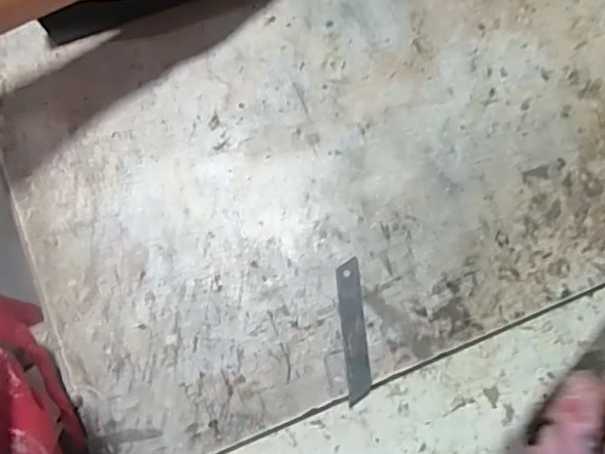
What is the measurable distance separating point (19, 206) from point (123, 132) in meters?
0.10

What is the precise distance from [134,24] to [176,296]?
23.5cm

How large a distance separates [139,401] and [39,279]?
4.75 inches

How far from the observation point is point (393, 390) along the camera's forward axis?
1.310 feet

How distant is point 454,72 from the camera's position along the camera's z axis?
0.44 meters

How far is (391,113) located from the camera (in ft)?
1.41

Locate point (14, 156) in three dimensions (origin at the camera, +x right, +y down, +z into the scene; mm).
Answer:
(-231, -57, 426)

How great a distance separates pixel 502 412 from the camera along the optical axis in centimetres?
39.6

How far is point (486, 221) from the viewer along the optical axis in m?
0.41

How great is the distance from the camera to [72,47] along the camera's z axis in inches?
17.58

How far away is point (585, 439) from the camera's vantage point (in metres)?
0.26

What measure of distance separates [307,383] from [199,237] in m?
0.14

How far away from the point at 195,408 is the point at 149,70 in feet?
0.89

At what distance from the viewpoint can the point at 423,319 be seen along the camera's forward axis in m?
0.40

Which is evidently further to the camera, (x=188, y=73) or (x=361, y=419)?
(x=188, y=73)

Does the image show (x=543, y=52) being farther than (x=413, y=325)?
Yes

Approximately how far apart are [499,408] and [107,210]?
33.5 centimetres

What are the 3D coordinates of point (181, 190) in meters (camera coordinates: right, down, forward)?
(-0.095, -0.028, 0.417)

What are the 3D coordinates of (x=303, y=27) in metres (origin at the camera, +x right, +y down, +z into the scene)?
(0.001, -0.167, 0.448)

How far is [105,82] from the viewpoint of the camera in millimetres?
441
